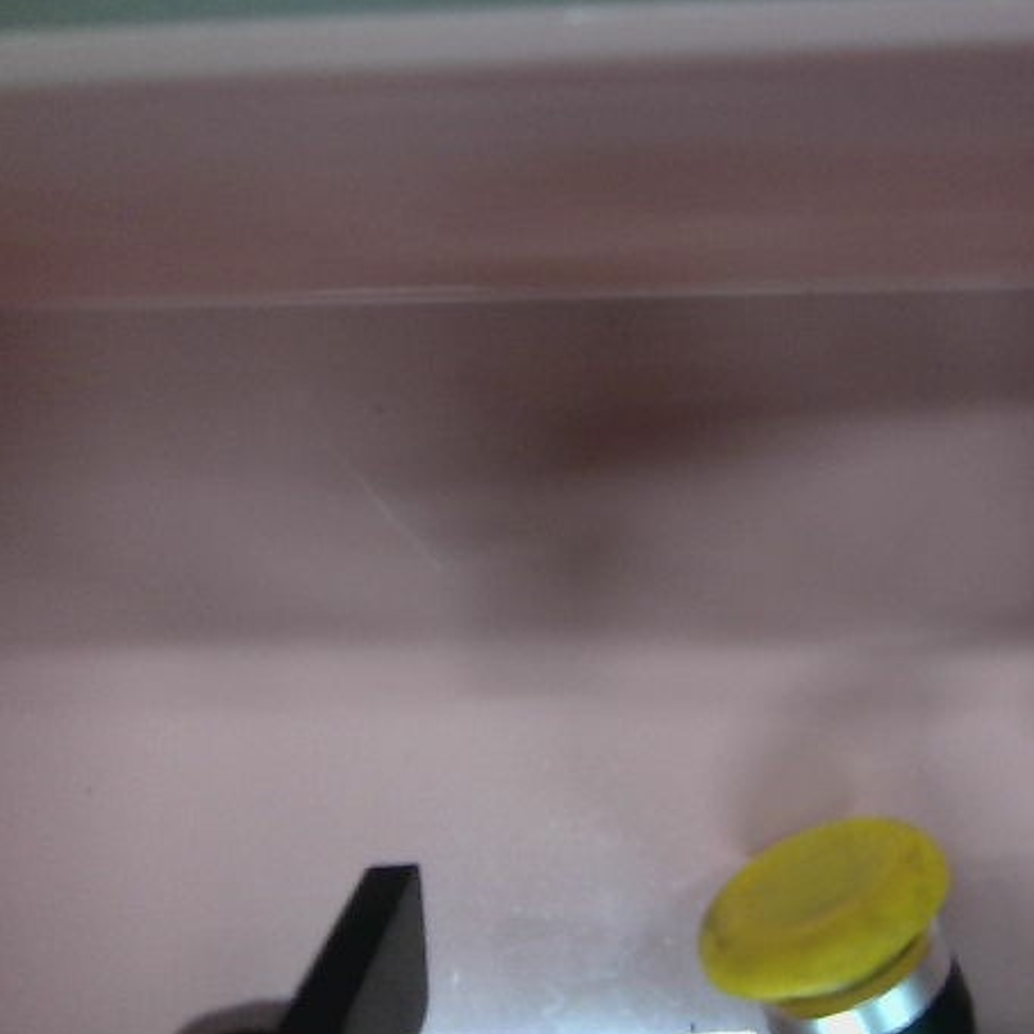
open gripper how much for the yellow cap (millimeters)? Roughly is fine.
36 millimeters.

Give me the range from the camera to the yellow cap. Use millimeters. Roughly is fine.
142 millimeters.

